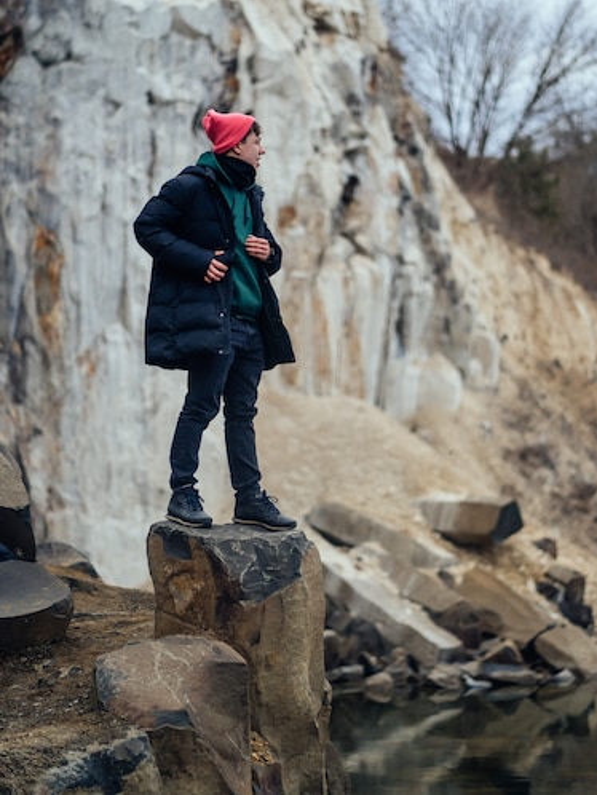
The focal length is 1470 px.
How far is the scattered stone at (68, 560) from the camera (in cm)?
938.3
